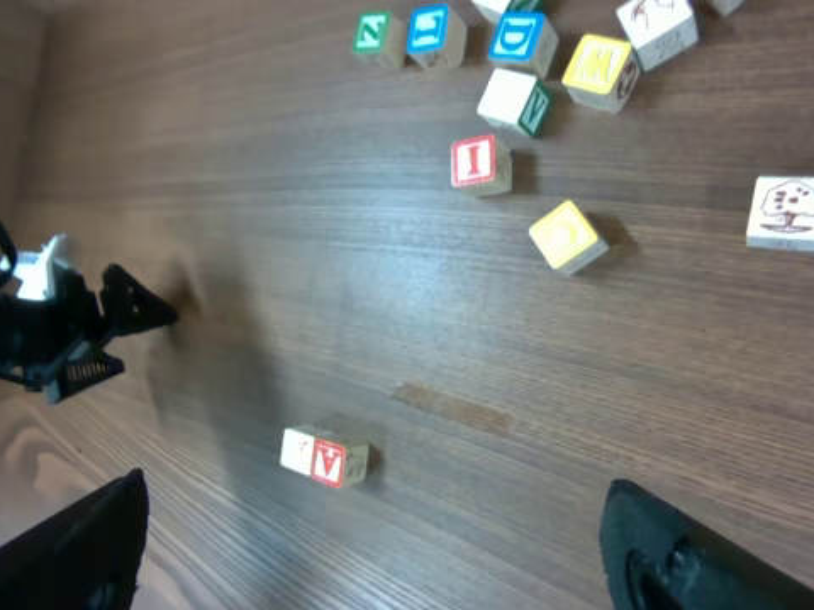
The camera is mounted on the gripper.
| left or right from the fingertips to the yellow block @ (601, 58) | Right. |
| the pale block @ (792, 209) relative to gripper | Right 19 centimeters, up 1 centimeter, forward 18 centimeters. |
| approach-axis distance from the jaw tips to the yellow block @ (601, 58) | 27 centimeters. |
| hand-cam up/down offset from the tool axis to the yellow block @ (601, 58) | Up 7 centimeters. |
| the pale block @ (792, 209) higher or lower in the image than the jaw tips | Higher. |
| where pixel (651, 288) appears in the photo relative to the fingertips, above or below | Above. |
